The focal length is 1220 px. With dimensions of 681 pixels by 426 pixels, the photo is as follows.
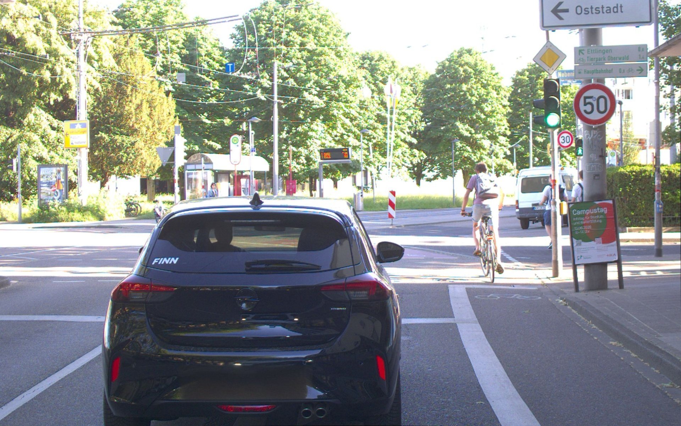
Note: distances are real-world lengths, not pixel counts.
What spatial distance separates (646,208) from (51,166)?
29698mm

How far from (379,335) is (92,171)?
5000 cm

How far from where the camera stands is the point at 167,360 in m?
6.57

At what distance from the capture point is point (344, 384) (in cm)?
642

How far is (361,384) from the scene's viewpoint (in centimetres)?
649

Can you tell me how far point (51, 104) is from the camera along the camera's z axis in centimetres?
5982

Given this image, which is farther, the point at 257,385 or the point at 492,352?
the point at 492,352

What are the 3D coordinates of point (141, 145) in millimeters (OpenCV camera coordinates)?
(-10483, -3355, 64757)

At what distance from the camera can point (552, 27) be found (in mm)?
16841

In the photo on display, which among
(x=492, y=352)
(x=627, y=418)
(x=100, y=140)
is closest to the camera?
(x=627, y=418)

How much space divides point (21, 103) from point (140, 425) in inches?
2208

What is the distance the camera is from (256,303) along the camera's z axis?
6.46 meters

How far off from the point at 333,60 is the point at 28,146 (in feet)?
73.5

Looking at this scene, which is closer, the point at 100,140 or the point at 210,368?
the point at 210,368

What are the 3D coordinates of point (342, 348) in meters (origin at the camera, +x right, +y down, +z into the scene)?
(0.02, 0.73, 6.45)

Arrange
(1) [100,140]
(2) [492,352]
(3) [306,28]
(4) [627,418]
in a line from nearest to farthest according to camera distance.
(4) [627,418] < (2) [492,352] < (1) [100,140] < (3) [306,28]

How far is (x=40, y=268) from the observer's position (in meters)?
22.0

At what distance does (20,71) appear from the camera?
189 feet

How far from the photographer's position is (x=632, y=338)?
38.0 ft

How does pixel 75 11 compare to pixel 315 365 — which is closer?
pixel 315 365

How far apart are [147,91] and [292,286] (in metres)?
56.9

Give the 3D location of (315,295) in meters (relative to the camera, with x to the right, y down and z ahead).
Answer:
(-0.12, 0.45, 6.40)

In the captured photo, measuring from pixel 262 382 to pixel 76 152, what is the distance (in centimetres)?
5610
